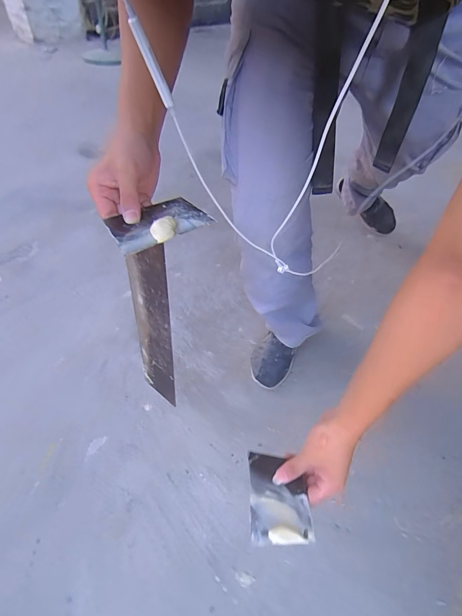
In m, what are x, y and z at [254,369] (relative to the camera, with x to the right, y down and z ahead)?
(0.058, 0.154, 0.845)

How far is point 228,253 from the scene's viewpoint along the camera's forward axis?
1.111 m

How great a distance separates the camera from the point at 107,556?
58.7 cm

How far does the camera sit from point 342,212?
4.052ft

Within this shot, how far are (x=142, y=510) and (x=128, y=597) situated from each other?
125 millimetres

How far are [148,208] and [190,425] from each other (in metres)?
0.505

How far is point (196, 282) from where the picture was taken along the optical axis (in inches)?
41.27

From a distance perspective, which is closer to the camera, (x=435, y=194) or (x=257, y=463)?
(x=257, y=463)

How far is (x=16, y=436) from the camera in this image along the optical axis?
72.1 centimetres

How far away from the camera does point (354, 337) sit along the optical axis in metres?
0.970

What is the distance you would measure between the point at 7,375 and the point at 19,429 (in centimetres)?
15.6

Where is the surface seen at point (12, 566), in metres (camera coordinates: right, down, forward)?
(-0.367, 0.434, 0.563)

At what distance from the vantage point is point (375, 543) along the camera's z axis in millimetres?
620

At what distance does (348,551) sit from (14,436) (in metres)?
0.708

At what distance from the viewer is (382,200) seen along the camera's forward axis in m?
1.169

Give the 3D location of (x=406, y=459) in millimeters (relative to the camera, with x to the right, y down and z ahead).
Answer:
(382, 329, 733)

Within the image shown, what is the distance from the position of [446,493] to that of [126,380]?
732mm

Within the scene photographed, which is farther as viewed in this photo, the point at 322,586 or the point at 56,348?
the point at 56,348

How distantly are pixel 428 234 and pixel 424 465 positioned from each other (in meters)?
0.809

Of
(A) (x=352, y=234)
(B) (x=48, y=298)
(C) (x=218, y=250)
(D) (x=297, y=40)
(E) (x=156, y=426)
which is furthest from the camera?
(A) (x=352, y=234)

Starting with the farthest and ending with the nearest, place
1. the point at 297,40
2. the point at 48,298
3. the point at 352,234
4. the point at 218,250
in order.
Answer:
the point at 352,234 > the point at 218,250 > the point at 48,298 > the point at 297,40

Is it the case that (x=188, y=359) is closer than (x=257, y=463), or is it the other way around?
(x=257, y=463)

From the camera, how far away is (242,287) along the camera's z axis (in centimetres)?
103.4
